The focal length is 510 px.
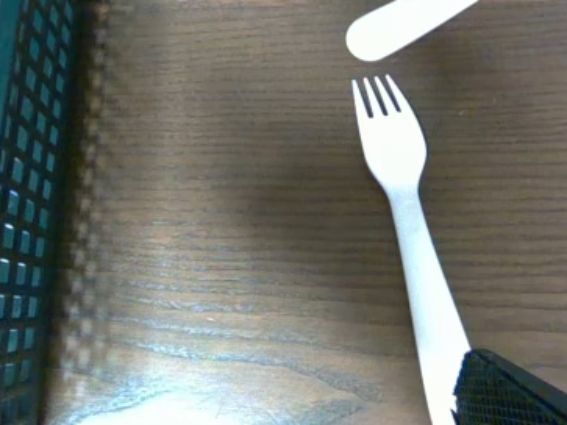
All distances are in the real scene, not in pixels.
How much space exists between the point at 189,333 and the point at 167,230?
46 mm

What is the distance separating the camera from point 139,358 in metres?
0.211

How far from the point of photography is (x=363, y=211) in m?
0.226

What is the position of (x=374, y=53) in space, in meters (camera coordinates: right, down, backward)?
(0.041, -0.074, -0.240)

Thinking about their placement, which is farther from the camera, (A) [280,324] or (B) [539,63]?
(B) [539,63]

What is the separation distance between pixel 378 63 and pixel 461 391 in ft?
0.570

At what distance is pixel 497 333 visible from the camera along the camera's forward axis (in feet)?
0.714

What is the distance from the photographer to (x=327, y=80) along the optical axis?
238mm

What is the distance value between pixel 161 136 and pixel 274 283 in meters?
0.085

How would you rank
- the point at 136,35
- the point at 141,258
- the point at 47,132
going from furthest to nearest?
1. the point at 136,35
2. the point at 141,258
3. the point at 47,132

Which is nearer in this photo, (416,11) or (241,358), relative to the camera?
(241,358)

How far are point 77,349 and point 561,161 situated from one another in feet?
0.732

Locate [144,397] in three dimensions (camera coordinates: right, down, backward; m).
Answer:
(-0.059, 0.078, -0.209)

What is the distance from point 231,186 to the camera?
227mm

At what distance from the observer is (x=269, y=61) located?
0.240 meters

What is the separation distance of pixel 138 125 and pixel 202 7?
6.8cm

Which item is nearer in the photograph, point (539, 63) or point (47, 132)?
point (47, 132)

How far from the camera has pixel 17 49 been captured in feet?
0.523

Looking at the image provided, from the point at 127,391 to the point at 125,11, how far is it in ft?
0.592

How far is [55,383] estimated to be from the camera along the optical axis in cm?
20.8

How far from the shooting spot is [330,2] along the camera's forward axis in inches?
9.69

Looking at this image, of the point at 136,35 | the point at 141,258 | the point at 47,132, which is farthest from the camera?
the point at 136,35

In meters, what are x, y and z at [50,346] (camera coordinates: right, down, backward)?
(-0.102, 0.059, -0.211)
